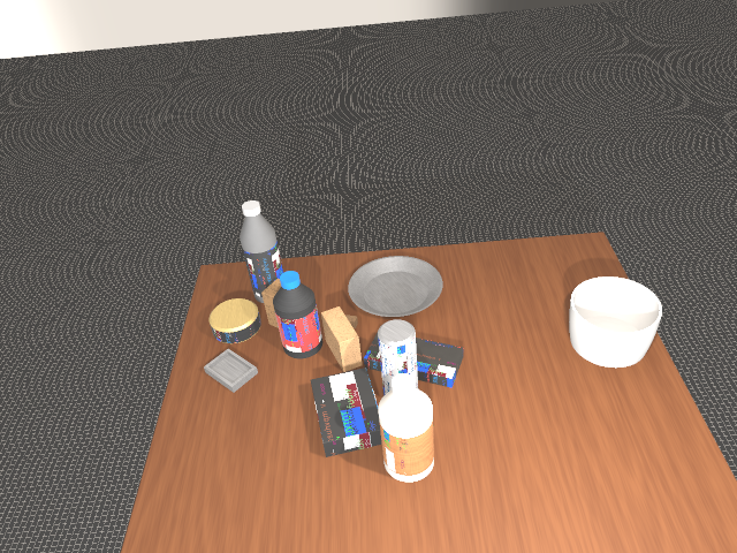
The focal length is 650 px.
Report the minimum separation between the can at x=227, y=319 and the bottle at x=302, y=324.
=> 5.4 cm
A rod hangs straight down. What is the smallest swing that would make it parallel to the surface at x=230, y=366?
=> 90°
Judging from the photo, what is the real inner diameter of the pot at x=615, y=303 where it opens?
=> 12.5 cm
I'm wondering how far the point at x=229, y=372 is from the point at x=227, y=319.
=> 10.0 cm
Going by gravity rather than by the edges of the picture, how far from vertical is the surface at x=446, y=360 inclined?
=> 90°
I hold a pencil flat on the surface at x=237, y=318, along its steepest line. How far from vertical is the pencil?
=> 90°
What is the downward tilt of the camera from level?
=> 39°
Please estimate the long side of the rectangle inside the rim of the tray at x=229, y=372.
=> 6.1 cm
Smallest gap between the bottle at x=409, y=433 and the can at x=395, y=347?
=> 5.8 cm
